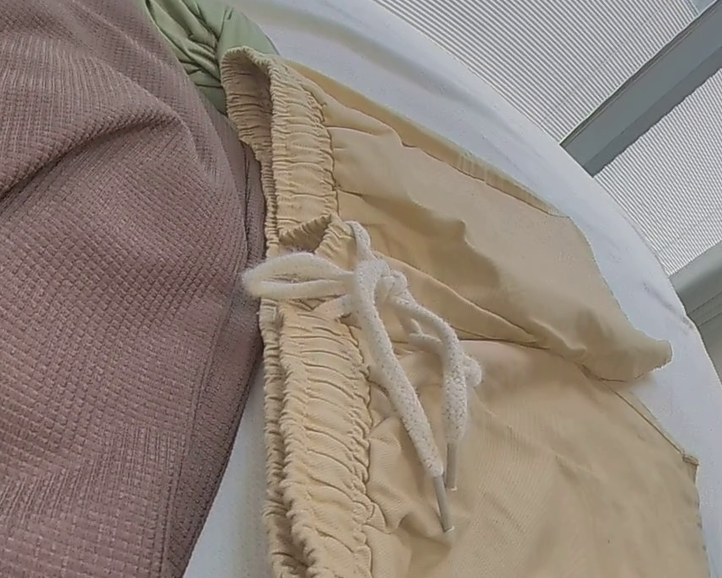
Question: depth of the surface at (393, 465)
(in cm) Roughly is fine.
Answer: 12 centimeters

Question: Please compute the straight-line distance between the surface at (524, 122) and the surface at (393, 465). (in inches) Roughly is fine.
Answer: 42 inches

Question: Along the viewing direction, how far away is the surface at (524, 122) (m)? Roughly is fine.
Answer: 1.02 meters

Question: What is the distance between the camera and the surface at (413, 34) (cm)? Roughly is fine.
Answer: 90 centimeters

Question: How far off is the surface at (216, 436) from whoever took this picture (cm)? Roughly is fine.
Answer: 12 centimeters

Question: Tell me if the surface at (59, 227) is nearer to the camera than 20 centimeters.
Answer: yes

